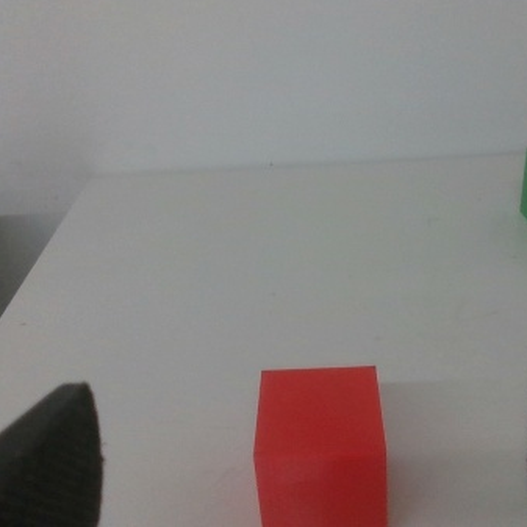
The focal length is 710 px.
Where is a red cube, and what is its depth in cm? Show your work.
Pixel: (321, 435)
Opposite edges: (255, 447), (385, 447)
Span in pixels = 385 − 255 = 130 px
True span ≈ 4.8 cm
Distance = focal length × true span / span in pixels = 710 × 4.8 / 130 = 26.2 cm
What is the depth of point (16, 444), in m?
0.09
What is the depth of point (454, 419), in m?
0.35
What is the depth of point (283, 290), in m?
0.47
